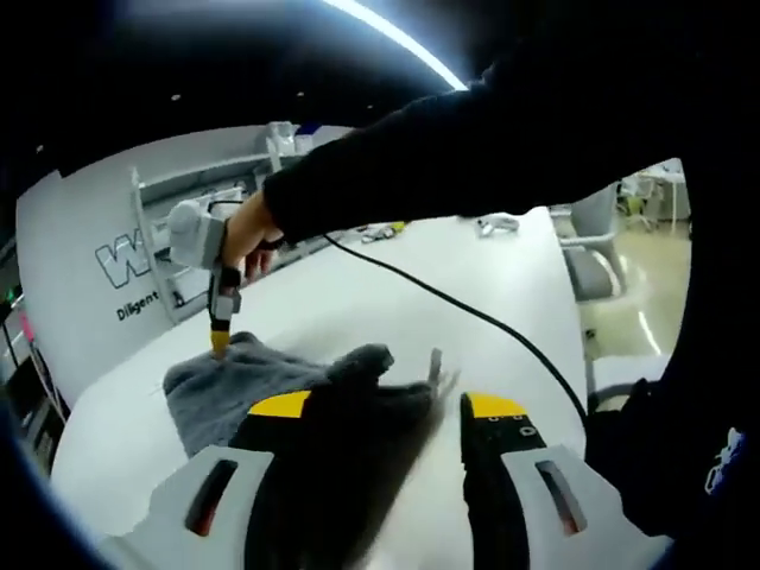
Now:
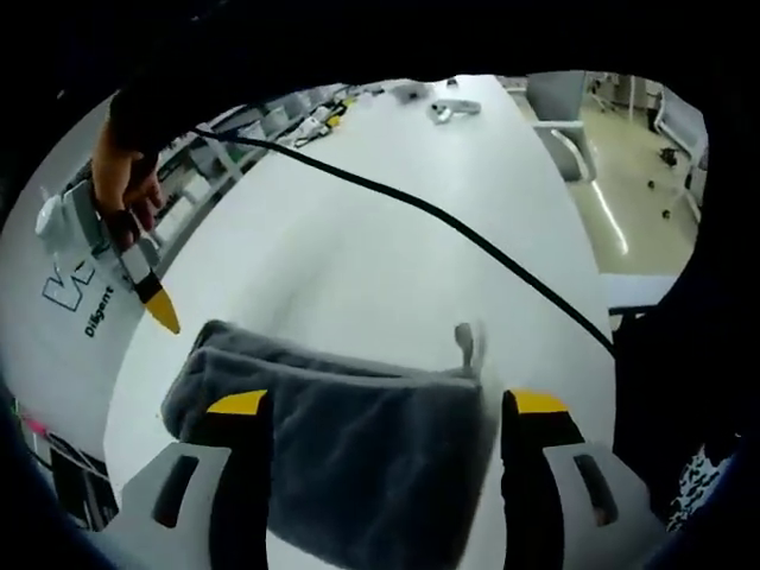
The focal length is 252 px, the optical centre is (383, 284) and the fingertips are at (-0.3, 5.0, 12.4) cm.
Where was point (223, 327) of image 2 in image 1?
[251, 339]
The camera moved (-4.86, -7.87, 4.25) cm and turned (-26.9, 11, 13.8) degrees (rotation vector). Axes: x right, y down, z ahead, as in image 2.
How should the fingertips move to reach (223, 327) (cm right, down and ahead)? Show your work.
Match in image 1: (251, 339)
Lens distortion: large, but it mostly cancels out here
With the camera's turn undone = (251, 339) rotated by (26.9, -11, -13.8) degrees = (190, 259)
Disparity in y = 259 − 327 = -68 px
Pixels from centre = 259 − 284 = -25 px
Depth = (focal length × move down − pixels from centre × move ahead) ÷ disparity = (252 × (-7.87) − (-25) × 4.25) ÷ (-68) = (-1983.24 − (-106.25)) ÷ (-68) = -1876.99 ÷ (-68) = 27.6 cm
Right of the camera ≈ -20.7 cm
Down from the camera ≈ 5.5 cm
From the fingertips = (right, down, depth) − fingertips = (-20.7, 5.5, 27.6) − (-0.3, 5.0, 12.4) = (-20.4, 0.5, 15.2) cm
Between the fingers? no
